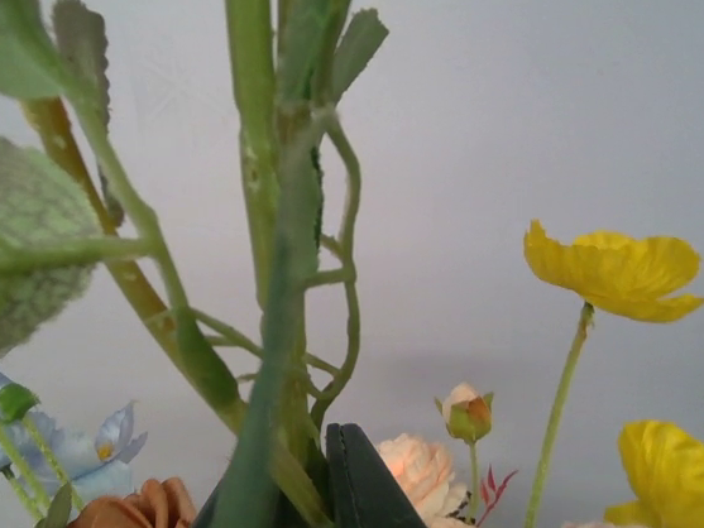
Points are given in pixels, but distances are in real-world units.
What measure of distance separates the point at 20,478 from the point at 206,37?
0.388 m

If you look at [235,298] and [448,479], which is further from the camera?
[235,298]

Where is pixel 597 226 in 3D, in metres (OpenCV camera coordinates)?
(0.211, -0.032, 0.491)

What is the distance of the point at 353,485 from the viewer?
0.228 ft

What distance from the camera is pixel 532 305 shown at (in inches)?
19.59

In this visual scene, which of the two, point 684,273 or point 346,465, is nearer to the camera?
point 346,465

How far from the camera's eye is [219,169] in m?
0.485

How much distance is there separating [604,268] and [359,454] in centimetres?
13.5

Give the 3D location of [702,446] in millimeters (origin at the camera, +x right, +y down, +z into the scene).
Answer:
(114, 60, 187)

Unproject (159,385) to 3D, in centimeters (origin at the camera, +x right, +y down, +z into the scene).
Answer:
(-18.5, 11.8, 50.7)

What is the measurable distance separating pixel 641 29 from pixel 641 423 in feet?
1.273

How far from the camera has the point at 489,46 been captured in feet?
1.545

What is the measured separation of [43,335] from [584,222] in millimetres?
513

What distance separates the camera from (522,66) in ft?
1.553

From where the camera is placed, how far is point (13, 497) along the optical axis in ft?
1.684

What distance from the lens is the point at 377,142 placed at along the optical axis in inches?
18.94

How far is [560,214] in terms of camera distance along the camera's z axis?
0.489m

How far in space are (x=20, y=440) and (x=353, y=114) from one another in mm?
359

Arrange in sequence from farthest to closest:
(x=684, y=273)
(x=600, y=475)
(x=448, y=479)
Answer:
(x=600, y=475)
(x=448, y=479)
(x=684, y=273)

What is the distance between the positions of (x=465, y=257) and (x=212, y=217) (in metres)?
0.231

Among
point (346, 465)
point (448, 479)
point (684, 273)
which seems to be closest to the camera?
point (346, 465)

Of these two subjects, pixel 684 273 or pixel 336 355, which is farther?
pixel 336 355

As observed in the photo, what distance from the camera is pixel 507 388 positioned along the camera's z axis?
0.506 m
